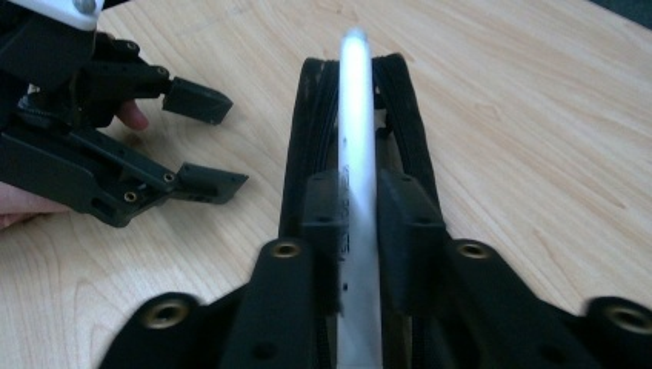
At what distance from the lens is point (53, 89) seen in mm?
132

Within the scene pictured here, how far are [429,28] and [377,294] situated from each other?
11.04 inches

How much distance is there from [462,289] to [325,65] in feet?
0.48

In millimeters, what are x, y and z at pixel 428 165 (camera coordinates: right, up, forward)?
(46, 8, 150)

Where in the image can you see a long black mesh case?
(308, 139)

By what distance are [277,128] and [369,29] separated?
0.450 ft

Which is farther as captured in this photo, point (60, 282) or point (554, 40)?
point (554, 40)

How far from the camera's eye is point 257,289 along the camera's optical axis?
0.200 ft

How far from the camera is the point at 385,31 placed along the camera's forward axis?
298 mm

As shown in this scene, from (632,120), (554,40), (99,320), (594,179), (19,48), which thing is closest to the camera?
(19,48)

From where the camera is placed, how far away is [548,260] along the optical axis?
18.9 cm

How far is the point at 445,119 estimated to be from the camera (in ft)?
0.80

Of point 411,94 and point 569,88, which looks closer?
point 411,94

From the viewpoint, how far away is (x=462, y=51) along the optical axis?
28.4 cm

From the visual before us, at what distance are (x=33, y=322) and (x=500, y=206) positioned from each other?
0.882 ft

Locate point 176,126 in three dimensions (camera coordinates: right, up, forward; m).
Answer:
(-0.108, 0.042, 0.242)

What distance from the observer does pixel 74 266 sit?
7.38 inches

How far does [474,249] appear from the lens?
0.238ft
